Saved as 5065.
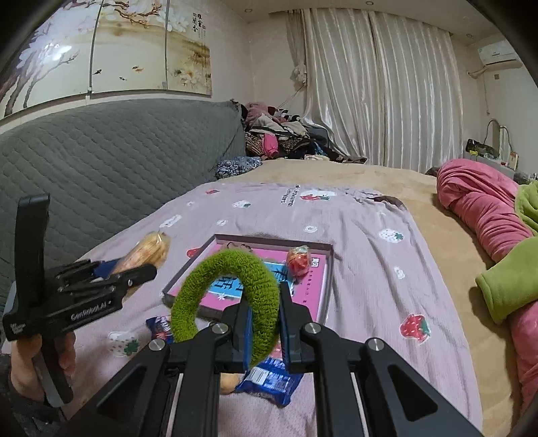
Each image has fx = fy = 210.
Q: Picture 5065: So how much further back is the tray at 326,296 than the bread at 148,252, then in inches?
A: 6 inches
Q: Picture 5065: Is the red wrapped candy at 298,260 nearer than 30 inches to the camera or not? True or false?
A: true
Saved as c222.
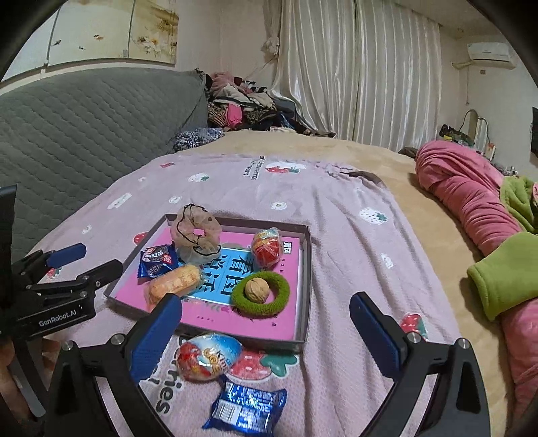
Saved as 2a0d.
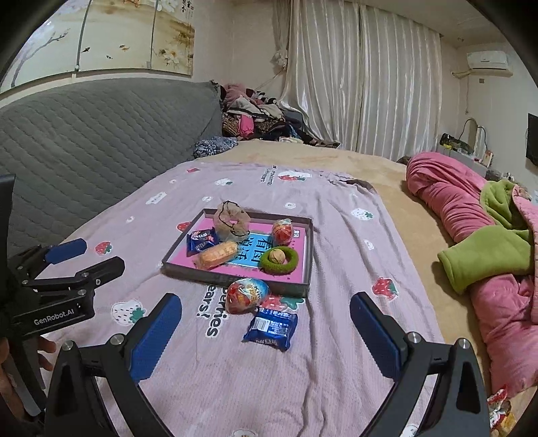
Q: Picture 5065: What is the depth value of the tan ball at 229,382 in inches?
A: 8 inches
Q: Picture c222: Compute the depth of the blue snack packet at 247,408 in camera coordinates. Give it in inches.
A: 6 inches
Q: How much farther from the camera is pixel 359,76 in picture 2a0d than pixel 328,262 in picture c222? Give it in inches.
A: 57 inches
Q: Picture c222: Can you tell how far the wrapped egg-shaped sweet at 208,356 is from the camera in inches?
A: 7 inches
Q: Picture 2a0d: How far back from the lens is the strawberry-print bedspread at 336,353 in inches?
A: 10 inches
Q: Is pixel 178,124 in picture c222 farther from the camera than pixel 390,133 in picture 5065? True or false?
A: false
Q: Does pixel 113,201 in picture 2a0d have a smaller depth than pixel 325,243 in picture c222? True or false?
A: false
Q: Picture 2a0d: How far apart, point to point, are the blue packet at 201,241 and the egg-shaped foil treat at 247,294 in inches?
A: 8 inches
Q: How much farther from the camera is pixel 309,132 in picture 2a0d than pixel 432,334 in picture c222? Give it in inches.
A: 84 inches
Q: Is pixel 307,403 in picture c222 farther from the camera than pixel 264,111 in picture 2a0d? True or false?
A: false
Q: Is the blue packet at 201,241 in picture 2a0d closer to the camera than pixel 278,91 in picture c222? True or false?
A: true
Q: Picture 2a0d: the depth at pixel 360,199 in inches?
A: 27 inches
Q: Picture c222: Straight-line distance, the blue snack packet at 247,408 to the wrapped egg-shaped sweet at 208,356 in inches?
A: 3 inches
